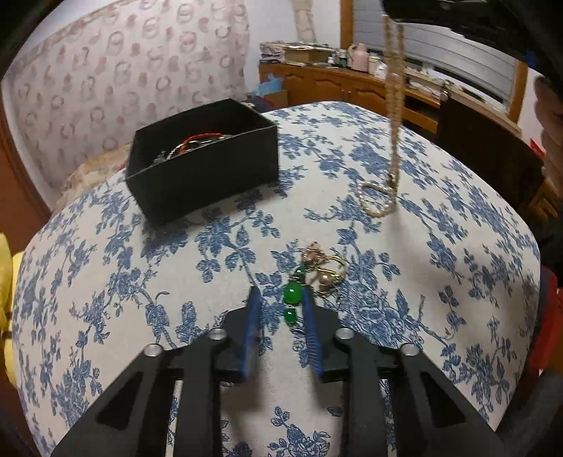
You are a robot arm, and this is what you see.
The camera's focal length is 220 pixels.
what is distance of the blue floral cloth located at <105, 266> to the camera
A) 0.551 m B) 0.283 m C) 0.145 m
C) 0.145 m

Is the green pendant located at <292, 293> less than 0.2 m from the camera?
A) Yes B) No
A) Yes

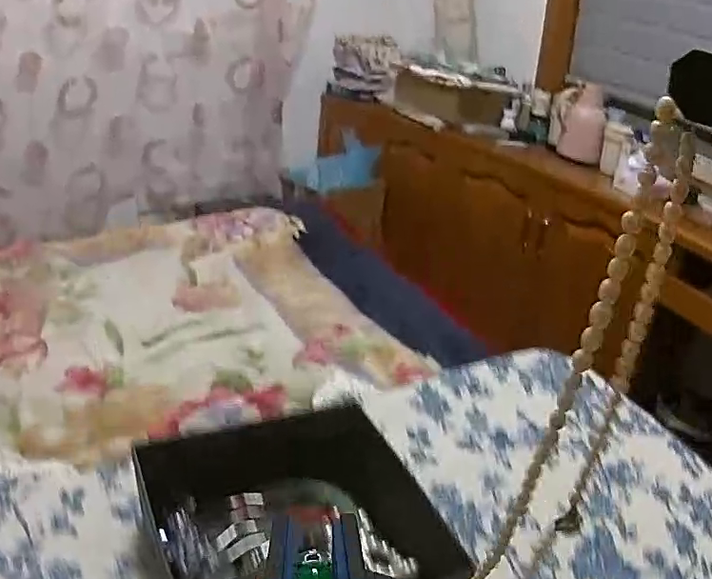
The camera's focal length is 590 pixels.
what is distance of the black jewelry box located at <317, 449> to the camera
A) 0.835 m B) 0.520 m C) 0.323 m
C) 0.323 m

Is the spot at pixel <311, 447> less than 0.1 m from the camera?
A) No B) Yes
A) No

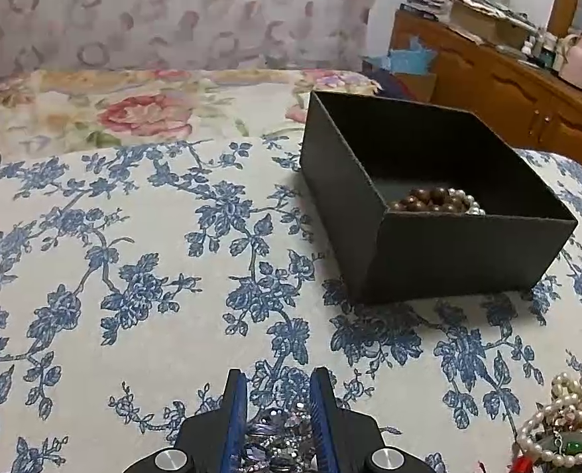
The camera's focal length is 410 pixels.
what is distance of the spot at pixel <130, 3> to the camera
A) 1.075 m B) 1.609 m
B) 1.609 m

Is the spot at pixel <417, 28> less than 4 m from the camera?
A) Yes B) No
A) Yes

